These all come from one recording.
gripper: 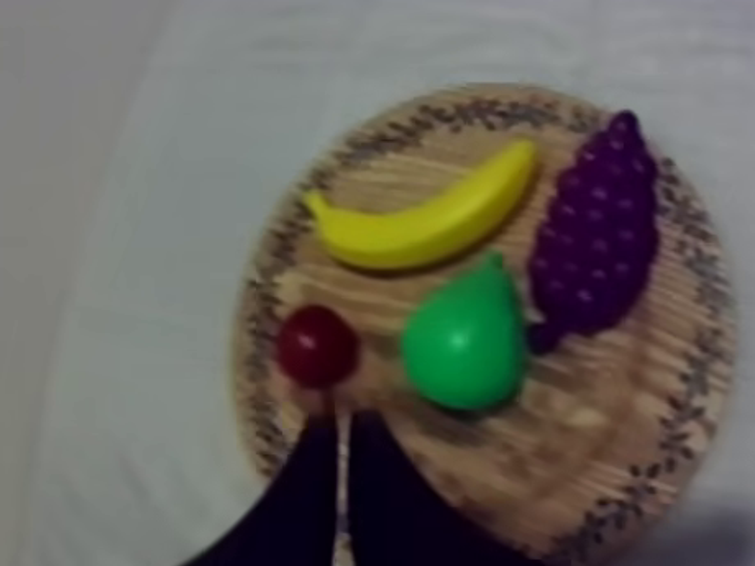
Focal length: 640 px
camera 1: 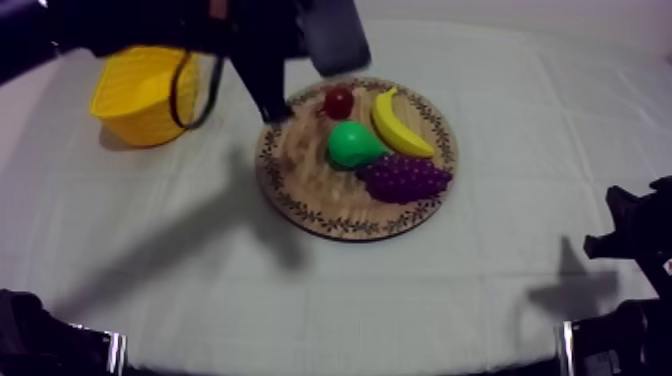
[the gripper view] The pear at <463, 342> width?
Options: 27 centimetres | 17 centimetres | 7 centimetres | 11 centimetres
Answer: 7 centimetres
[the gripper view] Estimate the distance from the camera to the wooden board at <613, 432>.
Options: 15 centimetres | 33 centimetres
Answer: 33 centimetres
